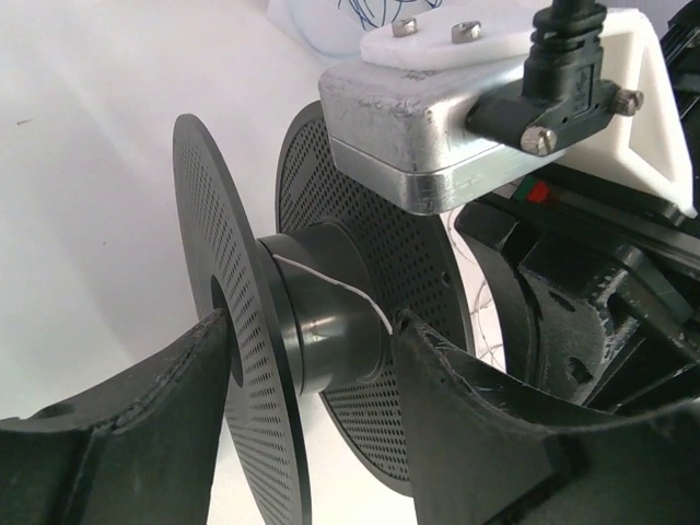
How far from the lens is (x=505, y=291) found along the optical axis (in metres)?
0.151

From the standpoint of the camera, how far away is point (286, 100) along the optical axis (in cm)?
40.9

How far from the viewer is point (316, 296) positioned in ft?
0.588

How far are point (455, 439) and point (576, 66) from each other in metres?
0.063

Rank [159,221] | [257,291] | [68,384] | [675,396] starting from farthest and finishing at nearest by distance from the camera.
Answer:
[159,221], [68,384], [675,396], [257,291]

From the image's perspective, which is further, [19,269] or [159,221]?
[159,221]

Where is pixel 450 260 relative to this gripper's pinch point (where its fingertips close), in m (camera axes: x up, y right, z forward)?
(0.019, 0.046, 0.011)

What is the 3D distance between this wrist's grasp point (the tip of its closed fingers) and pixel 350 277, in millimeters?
45

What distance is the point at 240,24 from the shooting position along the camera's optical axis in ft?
1.395

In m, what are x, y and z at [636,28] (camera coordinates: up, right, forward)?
(0.038, 0.047, 0.080)

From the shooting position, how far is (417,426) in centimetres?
11.1

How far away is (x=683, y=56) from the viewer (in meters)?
0.137

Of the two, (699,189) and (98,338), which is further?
(98,338)

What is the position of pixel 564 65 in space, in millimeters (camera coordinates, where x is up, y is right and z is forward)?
(30, 33, 74)

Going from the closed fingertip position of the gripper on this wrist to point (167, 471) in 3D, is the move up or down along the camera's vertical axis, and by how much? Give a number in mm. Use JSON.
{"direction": "down", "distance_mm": 19}

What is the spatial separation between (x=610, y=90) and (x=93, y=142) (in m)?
0.352

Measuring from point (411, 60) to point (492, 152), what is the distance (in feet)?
0.076

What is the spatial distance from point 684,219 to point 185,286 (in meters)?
0.285

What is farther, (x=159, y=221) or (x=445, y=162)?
(x=159, y=221)

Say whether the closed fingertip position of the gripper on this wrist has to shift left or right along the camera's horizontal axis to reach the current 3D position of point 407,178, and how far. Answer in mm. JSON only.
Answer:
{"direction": "right", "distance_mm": 23}

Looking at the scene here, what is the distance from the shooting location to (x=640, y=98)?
0.086 meters

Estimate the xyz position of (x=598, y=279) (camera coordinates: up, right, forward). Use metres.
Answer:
(-0.004, 0.056, 0.111)

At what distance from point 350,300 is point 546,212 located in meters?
0.083

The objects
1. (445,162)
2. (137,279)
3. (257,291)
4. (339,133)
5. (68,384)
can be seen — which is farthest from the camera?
(137,279)

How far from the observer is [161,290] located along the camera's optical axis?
314 millimetres

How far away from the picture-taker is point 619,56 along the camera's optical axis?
83 mm

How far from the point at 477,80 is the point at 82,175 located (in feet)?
1.073
